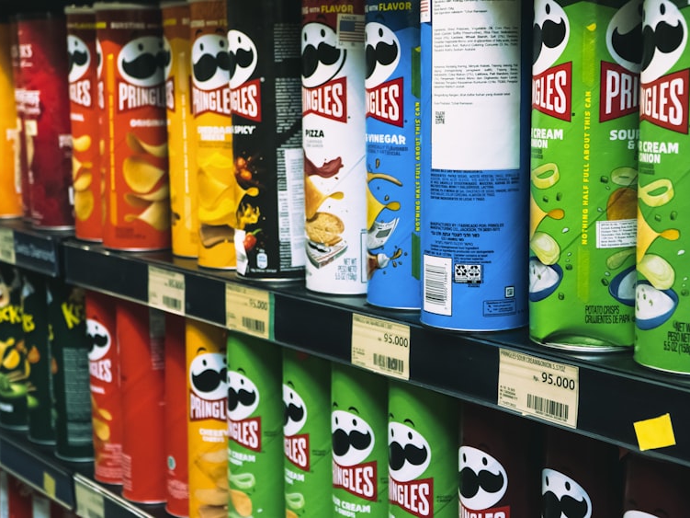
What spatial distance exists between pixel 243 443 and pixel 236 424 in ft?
0.09

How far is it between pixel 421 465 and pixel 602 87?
474mm

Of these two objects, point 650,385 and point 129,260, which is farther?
point 129,260

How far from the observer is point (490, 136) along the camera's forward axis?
0.90 m

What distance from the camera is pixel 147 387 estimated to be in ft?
5.11

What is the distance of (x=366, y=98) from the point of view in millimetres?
1087

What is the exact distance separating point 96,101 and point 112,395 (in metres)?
0.51

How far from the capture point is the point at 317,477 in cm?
124

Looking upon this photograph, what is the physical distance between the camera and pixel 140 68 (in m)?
1.50

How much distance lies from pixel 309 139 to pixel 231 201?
0.24m

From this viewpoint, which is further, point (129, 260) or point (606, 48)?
point (129, 260)

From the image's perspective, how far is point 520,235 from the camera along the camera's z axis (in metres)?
0.93

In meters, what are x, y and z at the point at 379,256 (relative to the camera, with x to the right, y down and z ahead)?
(0.04, 0.00, 1.07)

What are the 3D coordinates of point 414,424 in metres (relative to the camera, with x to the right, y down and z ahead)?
(0.08, 0.19, 1.06)

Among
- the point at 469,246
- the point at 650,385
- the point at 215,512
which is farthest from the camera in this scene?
the point at 215,512

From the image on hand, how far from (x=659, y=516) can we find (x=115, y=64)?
1.07 m

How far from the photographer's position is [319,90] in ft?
3.72

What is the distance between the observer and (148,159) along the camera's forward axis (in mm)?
1529

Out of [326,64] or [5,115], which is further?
[5,115]

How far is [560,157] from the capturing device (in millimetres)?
857

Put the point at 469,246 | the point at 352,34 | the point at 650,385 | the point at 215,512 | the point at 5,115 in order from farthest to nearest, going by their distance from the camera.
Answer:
the point at 5,115
the point at 215,512
the point at 352,34
the point at 469,246
the point at 650,385

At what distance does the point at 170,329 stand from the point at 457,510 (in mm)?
591

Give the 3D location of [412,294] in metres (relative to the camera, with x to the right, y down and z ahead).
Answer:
(0.08, 0.04, 1.06)
